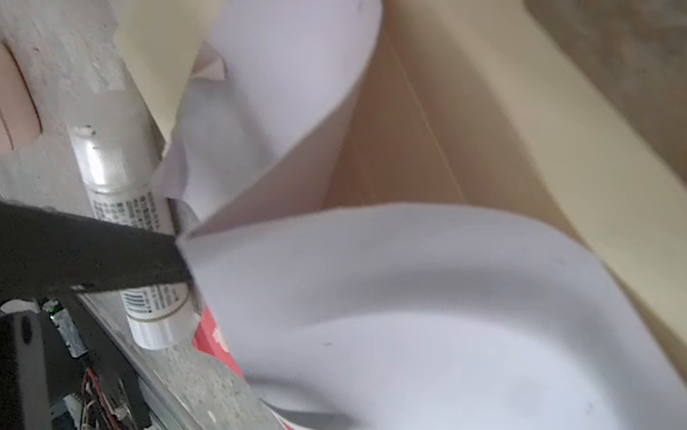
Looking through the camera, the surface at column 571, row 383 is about 9 cm away.
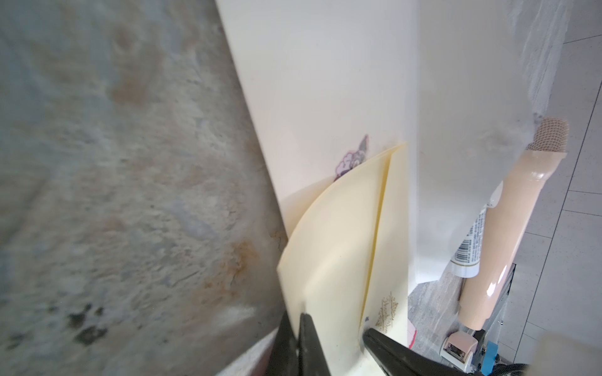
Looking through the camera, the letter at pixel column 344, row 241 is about 11 cm away.
